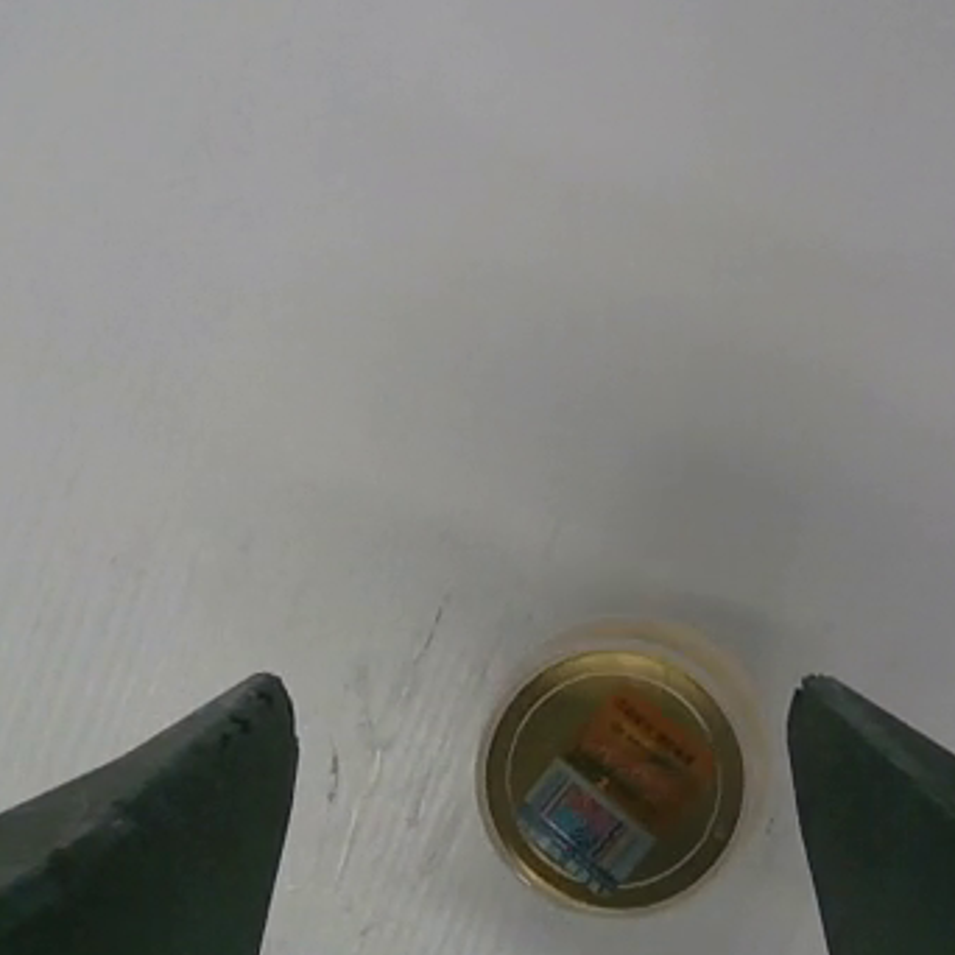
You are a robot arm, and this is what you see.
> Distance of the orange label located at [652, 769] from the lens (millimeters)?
152 mm
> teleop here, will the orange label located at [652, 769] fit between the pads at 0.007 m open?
no
